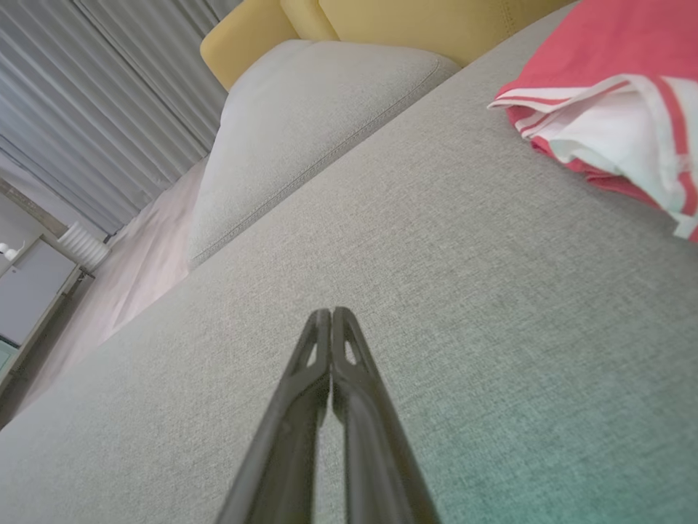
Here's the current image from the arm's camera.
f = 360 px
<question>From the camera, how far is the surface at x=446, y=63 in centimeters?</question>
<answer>55.9 centimetres</answer>
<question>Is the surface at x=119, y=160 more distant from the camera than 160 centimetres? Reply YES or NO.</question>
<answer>YES</answer>
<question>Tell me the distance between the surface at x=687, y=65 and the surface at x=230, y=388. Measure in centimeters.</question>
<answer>26.0 centimetres</answer>
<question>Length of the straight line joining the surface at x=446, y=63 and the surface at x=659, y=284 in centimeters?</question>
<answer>52.4 centimetres</answer>
